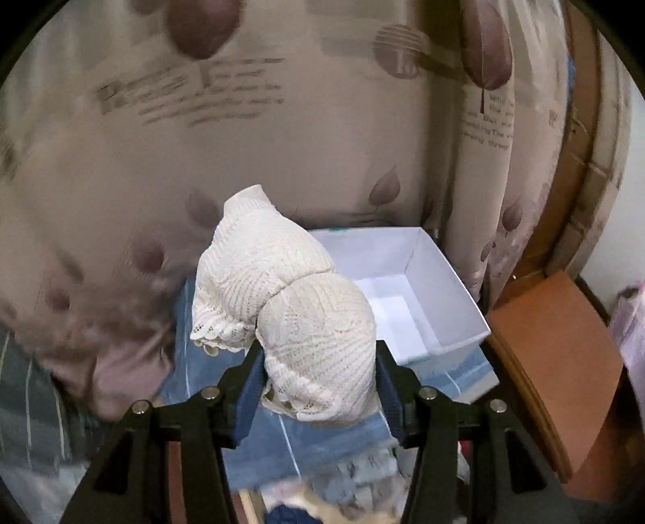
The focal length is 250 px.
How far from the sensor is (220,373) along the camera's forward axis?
0.340m

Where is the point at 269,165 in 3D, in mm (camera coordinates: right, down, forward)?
(-69, -155, 317)

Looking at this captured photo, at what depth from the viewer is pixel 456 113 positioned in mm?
299

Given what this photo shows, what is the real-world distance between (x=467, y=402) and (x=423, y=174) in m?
0.401

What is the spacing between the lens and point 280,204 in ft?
1.207

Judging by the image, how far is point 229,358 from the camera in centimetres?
35.9

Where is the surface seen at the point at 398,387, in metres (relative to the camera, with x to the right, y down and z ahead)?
(0.029, 0.040, 0.080)

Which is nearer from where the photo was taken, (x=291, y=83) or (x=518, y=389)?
(x=291, y=83)

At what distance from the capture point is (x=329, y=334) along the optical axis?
0.099 metres

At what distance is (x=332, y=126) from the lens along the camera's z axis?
0.297m

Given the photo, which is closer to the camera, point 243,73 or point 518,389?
point 243,73

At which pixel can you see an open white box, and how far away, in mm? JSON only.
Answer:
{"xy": [419, 298], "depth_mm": 429}

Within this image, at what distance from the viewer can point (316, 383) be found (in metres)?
0.095

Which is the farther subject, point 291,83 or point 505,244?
point 505,244

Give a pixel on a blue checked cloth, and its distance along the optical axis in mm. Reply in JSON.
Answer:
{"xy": [274, 451], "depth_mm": 260}

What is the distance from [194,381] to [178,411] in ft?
1.037

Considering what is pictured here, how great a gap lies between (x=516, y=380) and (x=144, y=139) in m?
0.690

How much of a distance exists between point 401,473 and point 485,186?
509 millimetres

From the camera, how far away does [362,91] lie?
0.266 m
